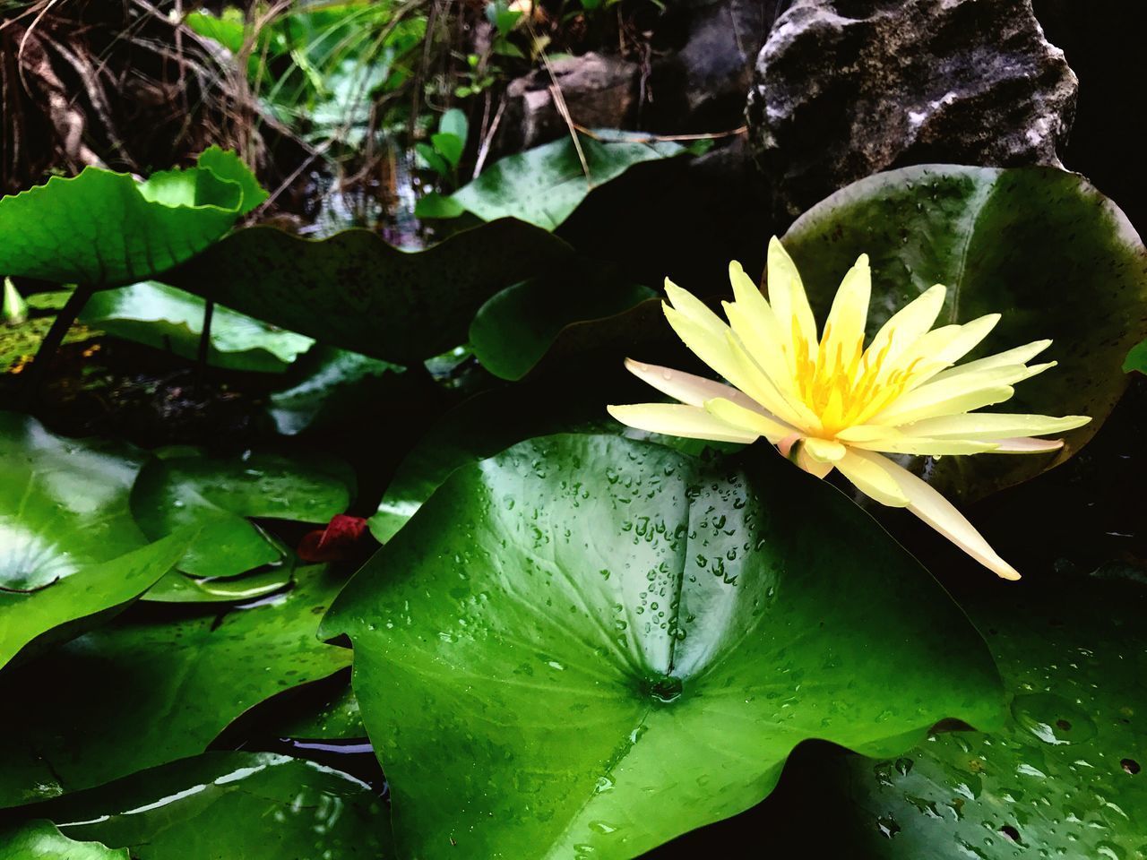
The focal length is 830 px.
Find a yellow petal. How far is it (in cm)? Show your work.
Location: (991, 425)
Edge pixels: (842, 434), (1090, 418)
Span in pixels = sqrt((1090 - 842)^2 + (434 - 418)^2) = 249 px
True span: about 6.7 cm
Distance from the camera = focal length * true span / span in pixels = 830 * 6.7 / 249 = 22.3 cm
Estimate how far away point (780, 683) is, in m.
0.209
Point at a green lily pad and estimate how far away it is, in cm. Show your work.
Location: (369, 285)
Edge pixels: (167, 281), (569, 257)
Span in pixels = sqrt((569 - 167)^2 + (281 - 257)^2) = 403 px
True span: about 16.4 cm
Distance from the camera = focal length * true span / span in pixels = 830 * 16.4 / 403 = 33.8 cm
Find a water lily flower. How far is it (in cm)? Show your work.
Location: (849, 389)
Edge pixels: (629, 361), (1062, 444)
Span in pixels = sqrt((1062 - 629)^2 + (444 - 361)^2) = 441 px
True span: about 12.1 cm
Distance from the camera = focal length * true span / span in pixels = 830 * 12.1 / 441 = 22.8 cm
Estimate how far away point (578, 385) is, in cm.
32.9
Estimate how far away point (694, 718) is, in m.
0.206
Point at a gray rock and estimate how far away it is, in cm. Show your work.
Location: (581, 94)
Edge pixels: (499, 125), (639, 73)
Span in pixels = sqrt((639 - 499)^2 + (125 - 73)^2) = 149 px
True span: about 9.3 cm
Distance from the camera = focal length * true span / span in pixels = 830 * 9.3 / 149 = 51.8 cm
